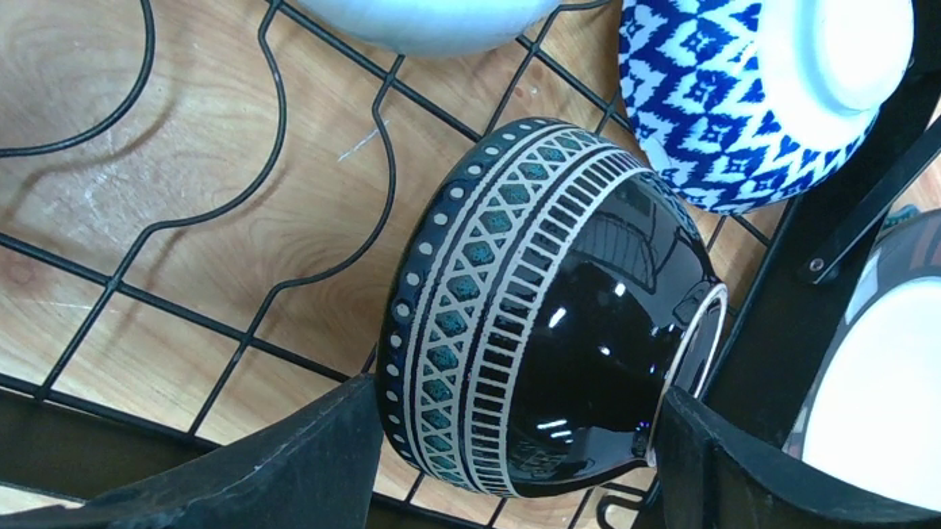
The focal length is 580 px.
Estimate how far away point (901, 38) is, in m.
0.191
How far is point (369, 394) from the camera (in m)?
0.136
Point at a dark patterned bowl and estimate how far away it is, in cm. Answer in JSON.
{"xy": [556, 305], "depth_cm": 12.4}
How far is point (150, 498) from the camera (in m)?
0.073
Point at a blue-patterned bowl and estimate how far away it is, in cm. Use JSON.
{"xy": [759, 80], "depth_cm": 18.5}
